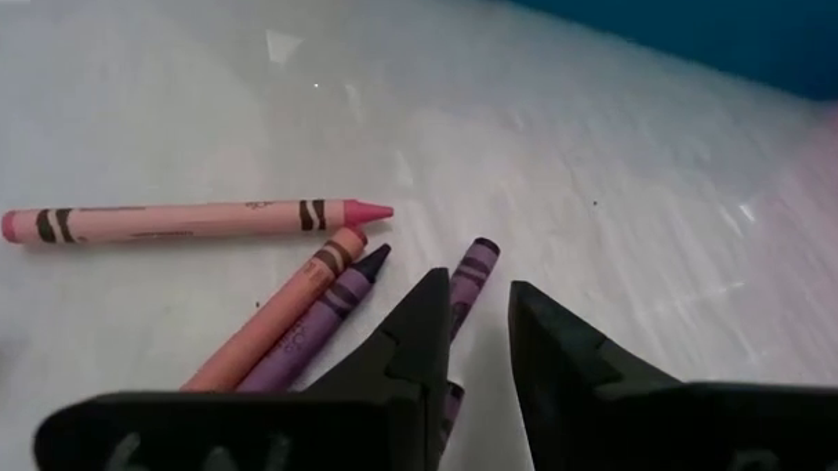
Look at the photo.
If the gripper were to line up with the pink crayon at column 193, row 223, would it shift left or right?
left
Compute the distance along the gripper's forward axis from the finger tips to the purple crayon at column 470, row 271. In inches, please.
0.3 in
